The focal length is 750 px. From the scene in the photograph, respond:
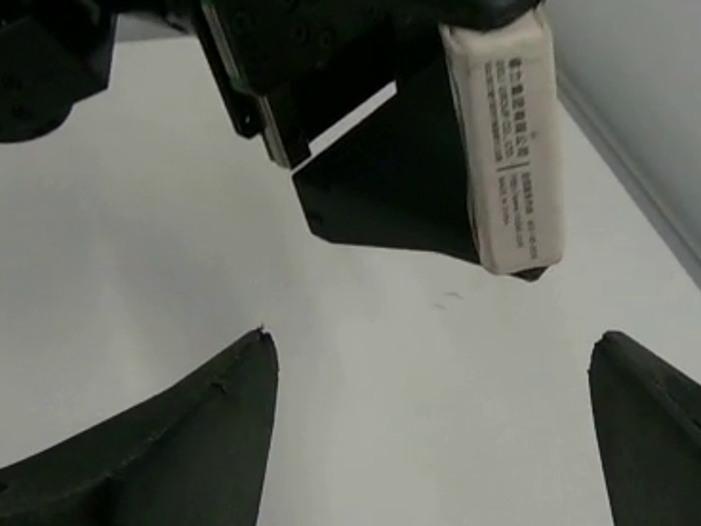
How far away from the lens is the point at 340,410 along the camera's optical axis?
512mm

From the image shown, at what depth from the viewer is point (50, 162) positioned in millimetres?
614

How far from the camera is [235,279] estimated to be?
22.35 inches

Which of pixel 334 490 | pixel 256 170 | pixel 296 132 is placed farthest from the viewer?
pixel 256 170

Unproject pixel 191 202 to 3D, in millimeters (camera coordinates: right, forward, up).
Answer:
(-123, 607, 47)

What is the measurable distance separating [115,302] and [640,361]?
1.547 ft

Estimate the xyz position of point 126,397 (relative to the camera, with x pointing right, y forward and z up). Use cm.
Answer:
(-14.1, 50.2, -8.6)

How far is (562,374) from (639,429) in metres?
0.46

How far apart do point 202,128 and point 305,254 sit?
157mm

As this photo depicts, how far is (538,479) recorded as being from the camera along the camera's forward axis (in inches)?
19.56

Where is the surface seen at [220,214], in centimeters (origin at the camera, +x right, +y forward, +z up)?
(-10.0, 60.2, 3.8)

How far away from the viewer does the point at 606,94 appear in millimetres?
773

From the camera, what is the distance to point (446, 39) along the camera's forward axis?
0.416ft

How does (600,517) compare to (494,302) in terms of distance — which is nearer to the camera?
(600,517)

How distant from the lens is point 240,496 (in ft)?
0.41

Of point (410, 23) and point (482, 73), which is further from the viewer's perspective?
point (410, 23)

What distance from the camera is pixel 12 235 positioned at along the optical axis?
568 mm

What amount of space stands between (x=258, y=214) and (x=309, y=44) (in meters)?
0.41

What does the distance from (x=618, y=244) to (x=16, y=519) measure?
2.064ft

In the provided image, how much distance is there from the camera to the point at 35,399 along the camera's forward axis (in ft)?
1.62

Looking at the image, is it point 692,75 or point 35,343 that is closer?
point 35,343

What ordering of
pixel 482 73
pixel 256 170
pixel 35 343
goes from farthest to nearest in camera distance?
pixel 256 170 > pixel 35 343 > pixel 482 73

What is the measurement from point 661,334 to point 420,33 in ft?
1.47
